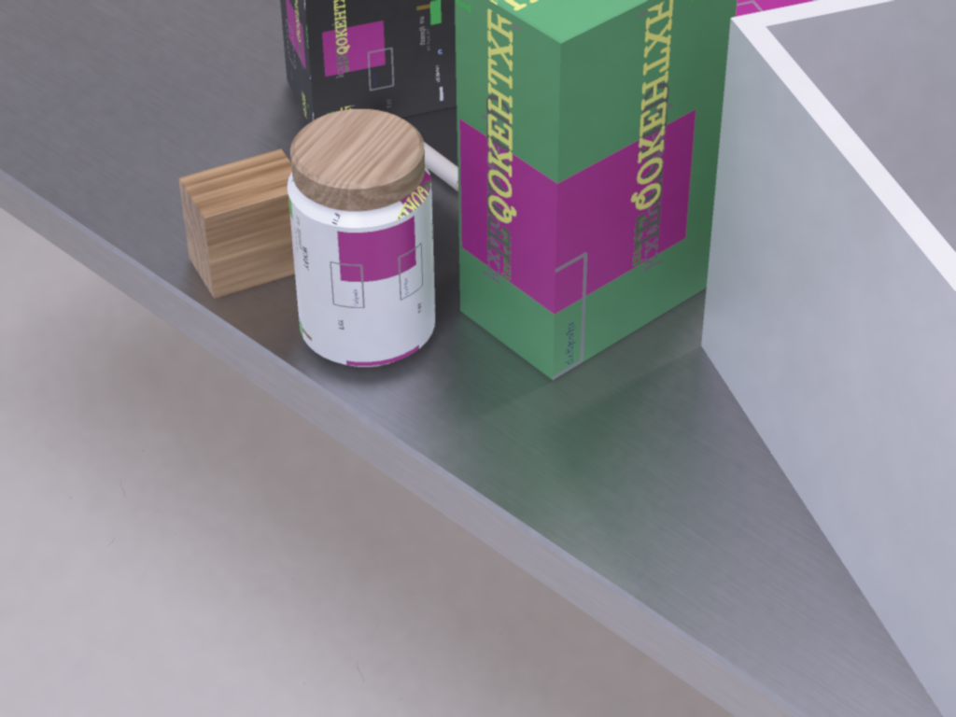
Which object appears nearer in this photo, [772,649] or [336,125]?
[772,649]

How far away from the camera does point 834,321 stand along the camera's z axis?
745 mm

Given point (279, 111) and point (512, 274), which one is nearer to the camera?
point (512, 274)

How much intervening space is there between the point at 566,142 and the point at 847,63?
117 mm

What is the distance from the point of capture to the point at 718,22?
2.673ft

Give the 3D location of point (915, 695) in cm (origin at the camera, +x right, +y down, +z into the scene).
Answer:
(16.3, 12.5, 73.9)

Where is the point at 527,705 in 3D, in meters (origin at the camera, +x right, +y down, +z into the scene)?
(0.038, 0.266, 1.523)

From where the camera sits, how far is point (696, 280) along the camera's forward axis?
906mm

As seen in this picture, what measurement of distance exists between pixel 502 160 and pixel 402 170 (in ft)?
0.137

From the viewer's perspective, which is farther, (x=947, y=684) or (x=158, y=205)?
(x=158, y=205)

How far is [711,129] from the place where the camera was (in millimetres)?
851

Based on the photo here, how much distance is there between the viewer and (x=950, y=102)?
0.827 m

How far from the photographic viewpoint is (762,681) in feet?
2.444

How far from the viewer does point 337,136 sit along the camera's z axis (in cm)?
83.1

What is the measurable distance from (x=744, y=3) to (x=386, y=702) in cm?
70.7

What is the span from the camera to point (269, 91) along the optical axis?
1.038 m

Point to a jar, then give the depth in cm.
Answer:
[362, 237], 82.1 cm

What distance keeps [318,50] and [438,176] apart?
0.085 metres
